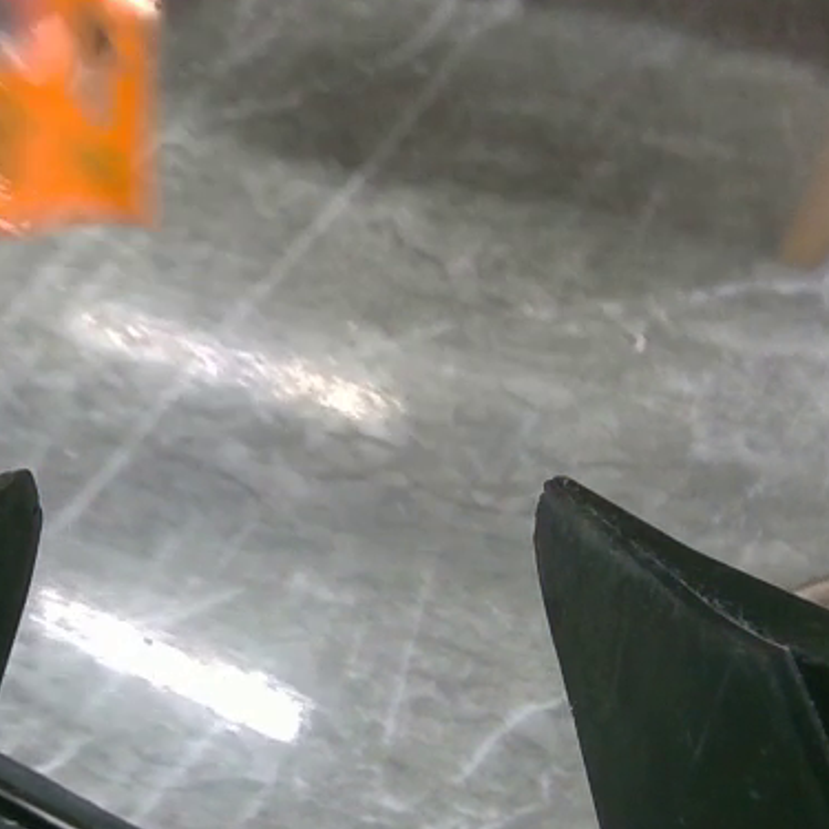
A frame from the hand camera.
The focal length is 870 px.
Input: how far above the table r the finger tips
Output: 0.248 meters
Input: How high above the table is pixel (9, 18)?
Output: 0.267 meters
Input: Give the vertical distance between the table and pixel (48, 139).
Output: 0.266 meters
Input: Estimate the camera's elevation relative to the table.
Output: 0.390 meters
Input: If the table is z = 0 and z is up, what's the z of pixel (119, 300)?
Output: 0.000 meters
